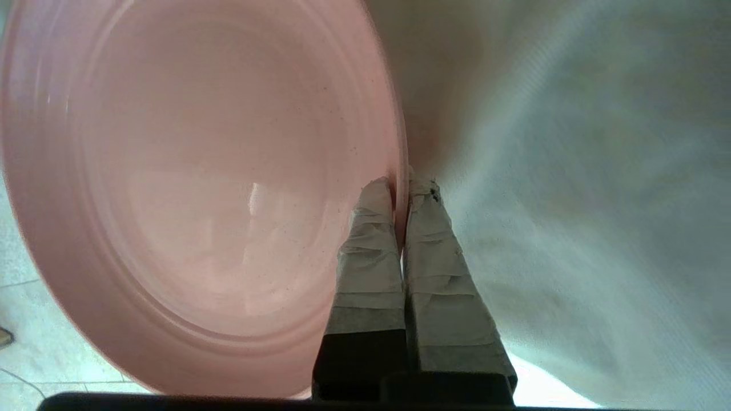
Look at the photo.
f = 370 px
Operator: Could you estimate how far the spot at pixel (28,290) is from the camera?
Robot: 112.2 cm
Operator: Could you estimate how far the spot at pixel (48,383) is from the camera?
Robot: 118.9 cm
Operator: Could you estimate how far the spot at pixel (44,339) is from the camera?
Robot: 114.7 cm
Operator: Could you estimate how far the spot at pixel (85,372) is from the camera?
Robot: 110.3 cm
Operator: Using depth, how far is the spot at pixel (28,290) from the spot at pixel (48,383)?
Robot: 32.3 cm
